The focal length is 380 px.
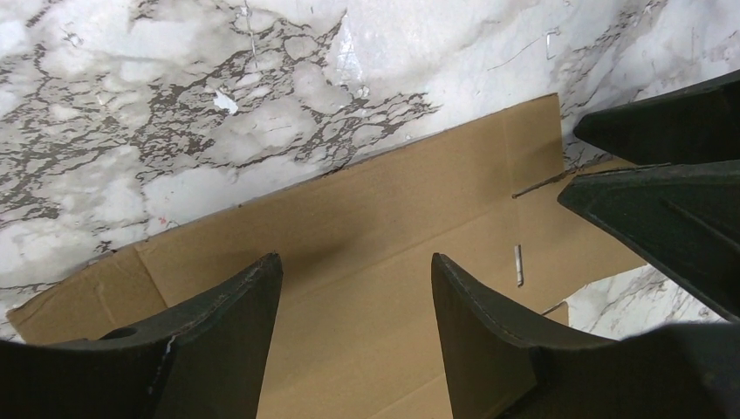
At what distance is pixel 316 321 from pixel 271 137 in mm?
87

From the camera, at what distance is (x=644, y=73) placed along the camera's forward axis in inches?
9.02

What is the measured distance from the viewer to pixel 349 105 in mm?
158

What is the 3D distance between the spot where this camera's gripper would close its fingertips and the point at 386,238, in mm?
37

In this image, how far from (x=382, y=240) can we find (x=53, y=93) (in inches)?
5.23

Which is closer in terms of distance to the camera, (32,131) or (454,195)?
(32,131)

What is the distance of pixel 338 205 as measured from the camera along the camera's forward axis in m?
0.167

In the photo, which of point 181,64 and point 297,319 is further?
point 297,319

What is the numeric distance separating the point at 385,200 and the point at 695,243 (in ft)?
0.410

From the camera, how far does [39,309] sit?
0.426ft

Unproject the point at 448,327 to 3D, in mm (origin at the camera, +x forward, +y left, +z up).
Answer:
(115, -23, -35)

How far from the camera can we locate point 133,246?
13.7 cm

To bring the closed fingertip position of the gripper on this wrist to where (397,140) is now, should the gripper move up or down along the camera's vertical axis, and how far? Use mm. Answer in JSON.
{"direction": "up", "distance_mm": 52}

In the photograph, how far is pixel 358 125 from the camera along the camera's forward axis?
16.2 cm

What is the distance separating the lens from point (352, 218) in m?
0.172

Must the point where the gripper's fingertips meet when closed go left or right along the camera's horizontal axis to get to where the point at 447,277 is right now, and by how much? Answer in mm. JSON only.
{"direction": "right", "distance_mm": 30}

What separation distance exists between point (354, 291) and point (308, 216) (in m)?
0.046

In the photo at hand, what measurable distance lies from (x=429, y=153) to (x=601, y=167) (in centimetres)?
12.8

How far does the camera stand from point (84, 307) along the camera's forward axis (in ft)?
0.443

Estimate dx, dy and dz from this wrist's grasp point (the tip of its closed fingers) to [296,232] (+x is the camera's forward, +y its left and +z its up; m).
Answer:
(0.013, 0.026, 0.011)

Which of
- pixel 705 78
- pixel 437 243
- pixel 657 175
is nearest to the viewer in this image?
pixel 657 175

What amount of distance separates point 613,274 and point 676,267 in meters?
0.138

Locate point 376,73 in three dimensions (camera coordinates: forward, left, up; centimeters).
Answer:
(15.9, -0.1, 5.9)

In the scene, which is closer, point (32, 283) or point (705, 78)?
point (32, 283)

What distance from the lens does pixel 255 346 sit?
4.47 inches

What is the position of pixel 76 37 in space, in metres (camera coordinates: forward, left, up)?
(0.116, 0.092, 0.055)

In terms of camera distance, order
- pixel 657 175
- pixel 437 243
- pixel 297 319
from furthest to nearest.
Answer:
pixel 437 243
pixel 297 319
pixel 657 175
